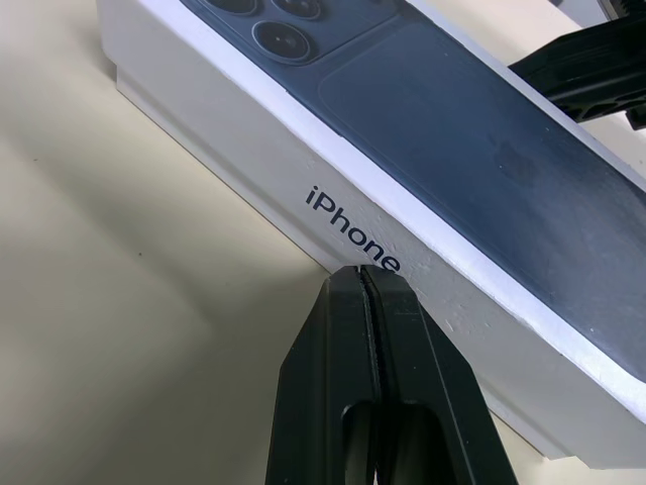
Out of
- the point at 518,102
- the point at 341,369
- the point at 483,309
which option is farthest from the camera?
the point at 518,102

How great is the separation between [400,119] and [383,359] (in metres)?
0.063

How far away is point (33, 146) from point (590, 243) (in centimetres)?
14.7

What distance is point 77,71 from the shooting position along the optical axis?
11.8cm

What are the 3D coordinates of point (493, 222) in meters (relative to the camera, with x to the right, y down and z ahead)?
(0.039, -0.005, 0.092)

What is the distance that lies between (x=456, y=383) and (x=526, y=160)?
3.11 inches

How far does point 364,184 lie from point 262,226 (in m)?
0.041

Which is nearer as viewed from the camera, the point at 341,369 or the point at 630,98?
the point at 341,369

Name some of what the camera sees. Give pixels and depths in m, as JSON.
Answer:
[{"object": "white box", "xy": [193, 126], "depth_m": 0.104}]

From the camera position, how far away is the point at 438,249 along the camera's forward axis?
82mm

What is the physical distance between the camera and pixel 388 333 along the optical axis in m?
0.066

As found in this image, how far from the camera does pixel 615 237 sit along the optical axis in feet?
0.355

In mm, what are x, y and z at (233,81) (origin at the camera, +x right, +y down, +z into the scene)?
(-20, -36, 87)

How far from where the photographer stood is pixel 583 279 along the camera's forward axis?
0.093m

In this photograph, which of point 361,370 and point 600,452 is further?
point 600,452

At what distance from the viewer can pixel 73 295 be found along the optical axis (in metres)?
0.089

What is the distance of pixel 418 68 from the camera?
4.62 inches

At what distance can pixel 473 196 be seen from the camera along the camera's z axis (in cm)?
9.5
